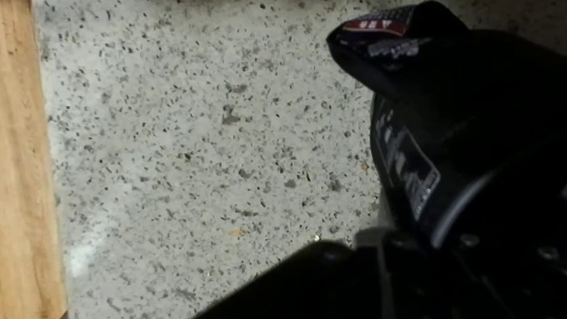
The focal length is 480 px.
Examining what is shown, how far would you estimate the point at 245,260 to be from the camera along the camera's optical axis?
35.2 centimetres

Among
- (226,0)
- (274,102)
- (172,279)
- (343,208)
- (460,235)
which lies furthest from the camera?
(172,279)

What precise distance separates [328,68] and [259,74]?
1.69 inches

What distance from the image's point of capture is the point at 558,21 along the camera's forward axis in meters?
0.264

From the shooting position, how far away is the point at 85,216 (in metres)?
0.355

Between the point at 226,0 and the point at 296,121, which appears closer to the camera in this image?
the point at 226,0

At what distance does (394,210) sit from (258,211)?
0.196 m

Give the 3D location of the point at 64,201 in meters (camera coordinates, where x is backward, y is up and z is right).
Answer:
(-0.353, -0.030, -0.155)

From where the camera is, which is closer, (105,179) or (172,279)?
(105,179)

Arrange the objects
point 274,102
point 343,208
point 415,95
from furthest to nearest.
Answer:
point 343,208 > point 274,102 > point 415,95

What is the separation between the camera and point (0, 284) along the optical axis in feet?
5.570

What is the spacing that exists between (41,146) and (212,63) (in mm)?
1317

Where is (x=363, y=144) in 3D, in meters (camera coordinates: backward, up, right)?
(-0.307, 0.010, 0.052)

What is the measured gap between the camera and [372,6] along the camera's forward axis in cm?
27.5

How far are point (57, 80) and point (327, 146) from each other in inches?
6.96

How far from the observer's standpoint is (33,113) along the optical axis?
1.403m

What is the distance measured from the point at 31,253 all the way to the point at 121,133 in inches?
59.45

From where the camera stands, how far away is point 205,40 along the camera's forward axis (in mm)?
295

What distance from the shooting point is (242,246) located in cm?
34.8

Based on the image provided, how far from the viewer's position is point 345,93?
11.65 inches

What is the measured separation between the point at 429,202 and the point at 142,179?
0.821 feet

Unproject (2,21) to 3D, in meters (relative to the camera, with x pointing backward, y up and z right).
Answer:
(-1.316, 0.358, -0.730)

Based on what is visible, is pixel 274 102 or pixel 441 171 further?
pixel 274 102
